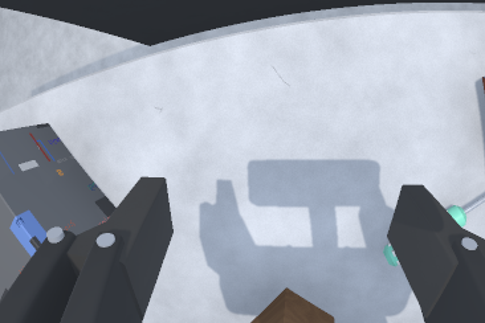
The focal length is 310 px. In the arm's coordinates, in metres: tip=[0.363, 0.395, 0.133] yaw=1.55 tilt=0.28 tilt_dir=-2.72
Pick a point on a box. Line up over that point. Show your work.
Box: pixel (12, 209)
Spot straight below the gripper: (291, 160)
Error right in the image ≈ -0.146 m
Error up in the image ≈ -0.018 m
Image right, in the arm's axes = (cos(yaw), sin(yaw)) = (cos(1.55), sin(1.55)) = (0.021, 1.000)
Image up, in the arm's axes = (-sin(yaw), cos(yaw)) = (-1.000, 0.021)
Move = error right · image right + error up · image up = -0.146 · (0.021, 1.000) + (-0.018) · (-1.000, 0.021) = (0.015, -0.146) m
Target = tip + move = (0.363, 0.395) + (0.015, -0.146) = (0.378, 0.249) m
Length of the move = √(0.015² + (-0.146)²) = 0.147 m
Lined up before moving (within 0.02 m)? 0.147 ≥ 0.02, so no
